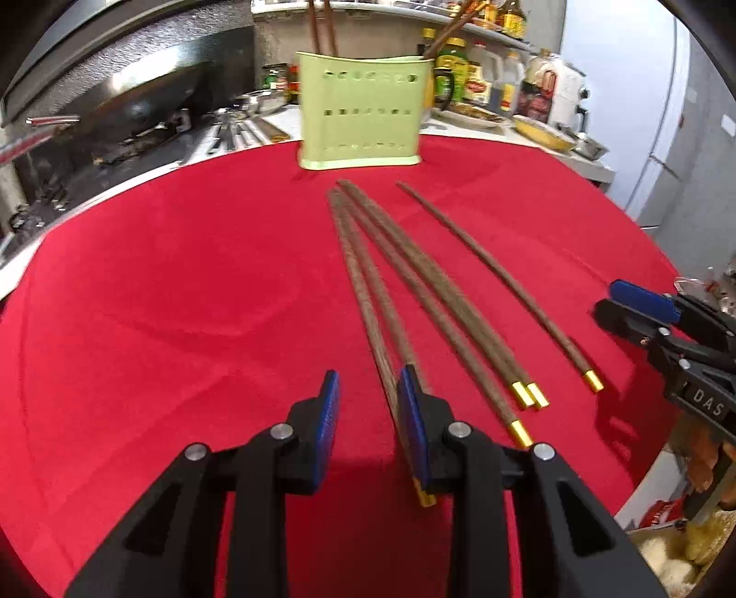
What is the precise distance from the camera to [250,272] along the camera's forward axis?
17.7 centimetres

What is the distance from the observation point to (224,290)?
0.548 feet

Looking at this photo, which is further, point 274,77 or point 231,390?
point 274,77

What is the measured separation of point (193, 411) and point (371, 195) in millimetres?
223

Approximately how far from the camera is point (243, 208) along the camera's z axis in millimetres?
227

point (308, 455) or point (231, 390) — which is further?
point (231, 390)

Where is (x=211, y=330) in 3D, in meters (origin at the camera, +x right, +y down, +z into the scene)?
(-0.091, 0.012, 0.147)

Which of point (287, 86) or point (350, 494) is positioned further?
point (287, 86)

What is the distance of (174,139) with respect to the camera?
394mm

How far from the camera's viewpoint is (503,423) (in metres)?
0.122

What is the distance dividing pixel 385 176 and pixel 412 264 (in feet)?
0.461

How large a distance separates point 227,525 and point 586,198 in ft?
1.777

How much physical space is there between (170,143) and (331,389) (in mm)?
583

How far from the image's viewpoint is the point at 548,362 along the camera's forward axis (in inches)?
5.71

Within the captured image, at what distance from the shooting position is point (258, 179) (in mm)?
266

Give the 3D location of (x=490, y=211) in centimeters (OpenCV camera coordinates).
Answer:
(12.0, -9.6, 24.7)

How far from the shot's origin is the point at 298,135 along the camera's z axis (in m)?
0.375

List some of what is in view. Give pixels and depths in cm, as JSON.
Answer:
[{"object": "green perforated holder", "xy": [364, 111], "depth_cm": 23.9}, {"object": "red cloth", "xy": [184, 299], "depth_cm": 16.0}]
